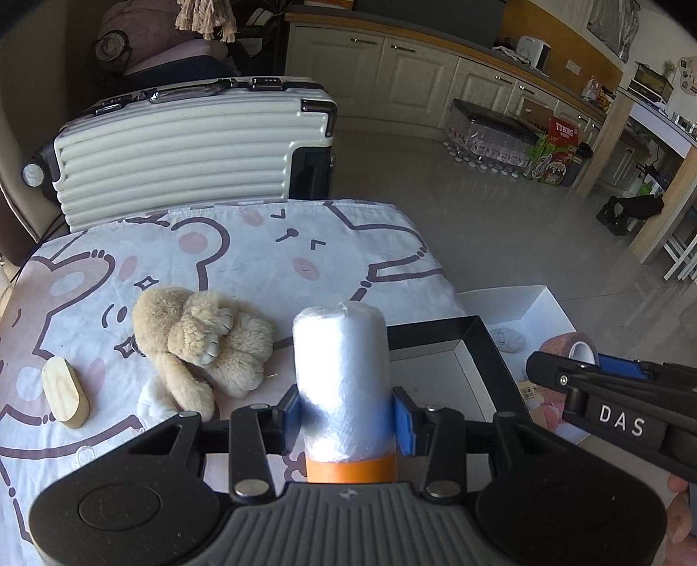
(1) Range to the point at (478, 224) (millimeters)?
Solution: Estimated at 938 millimeters.
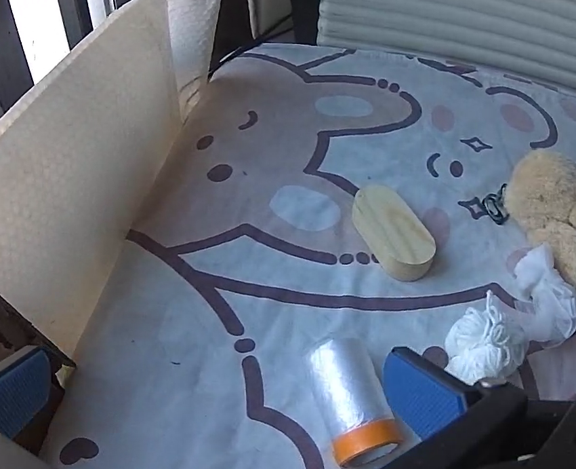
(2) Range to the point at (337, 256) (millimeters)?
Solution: Estimated at 425 millimeters.
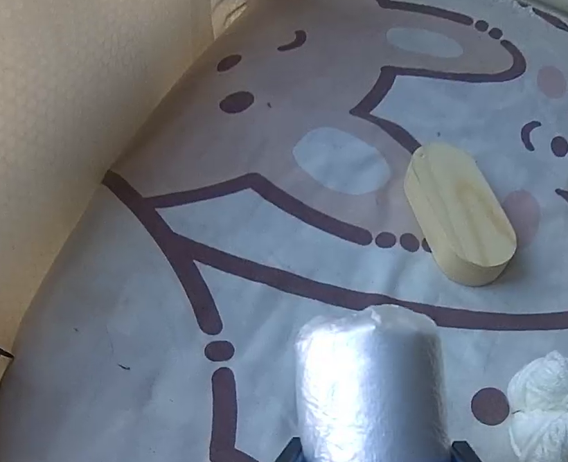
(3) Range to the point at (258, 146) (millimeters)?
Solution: Estimated at 345 millimeters.
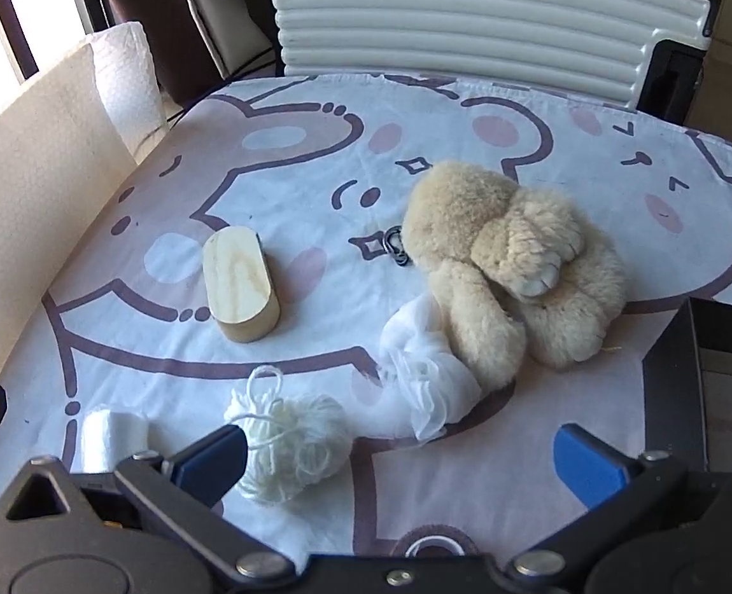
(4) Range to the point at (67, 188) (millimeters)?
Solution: Estimated at 405 millimeters.
